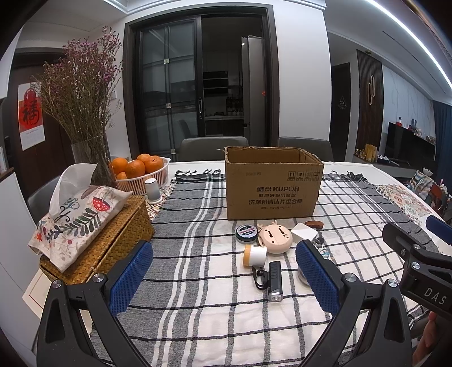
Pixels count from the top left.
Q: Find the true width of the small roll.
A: Maybe 4.0 cm.
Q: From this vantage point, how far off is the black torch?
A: 24.2 cm from the camera.
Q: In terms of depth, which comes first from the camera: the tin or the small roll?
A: Looks like the small roll.
